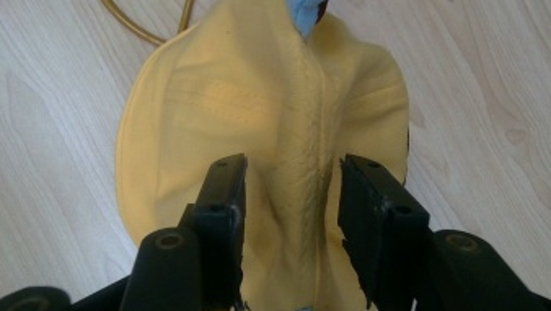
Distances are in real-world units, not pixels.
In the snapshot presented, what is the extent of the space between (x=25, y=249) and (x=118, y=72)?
124 mm

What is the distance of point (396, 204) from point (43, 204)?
21.6cm

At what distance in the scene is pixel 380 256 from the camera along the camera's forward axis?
76mm

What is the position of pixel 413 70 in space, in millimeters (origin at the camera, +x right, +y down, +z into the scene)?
(94, -58, 250)

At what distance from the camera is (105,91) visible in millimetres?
220

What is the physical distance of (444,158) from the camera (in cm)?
24.9

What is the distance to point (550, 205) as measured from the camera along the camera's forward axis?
0.848 ft

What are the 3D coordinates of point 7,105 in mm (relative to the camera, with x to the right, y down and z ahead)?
(-165, -31, 210)

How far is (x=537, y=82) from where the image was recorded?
0.263 metres

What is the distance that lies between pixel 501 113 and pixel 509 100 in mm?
11

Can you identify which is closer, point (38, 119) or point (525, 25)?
point (38, 119)

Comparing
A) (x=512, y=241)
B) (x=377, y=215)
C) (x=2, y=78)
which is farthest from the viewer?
(x=512, y=241)

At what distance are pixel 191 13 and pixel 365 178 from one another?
189 millimetres

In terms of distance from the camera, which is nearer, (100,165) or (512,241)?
(100,165)

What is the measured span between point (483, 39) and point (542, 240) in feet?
0.485

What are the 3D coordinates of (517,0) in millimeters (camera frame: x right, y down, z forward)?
(173, -111, 265)

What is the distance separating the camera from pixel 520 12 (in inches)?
10.44

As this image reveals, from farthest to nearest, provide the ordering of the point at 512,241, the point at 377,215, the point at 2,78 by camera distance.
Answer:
the point at 512,241, the point at 2,78, the point at 377,215

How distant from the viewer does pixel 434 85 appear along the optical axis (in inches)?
9.92

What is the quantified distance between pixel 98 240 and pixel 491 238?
0.263 metres

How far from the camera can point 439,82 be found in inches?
9.94

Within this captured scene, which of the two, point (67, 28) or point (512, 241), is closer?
point (67, 28)

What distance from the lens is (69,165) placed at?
213 millimetres
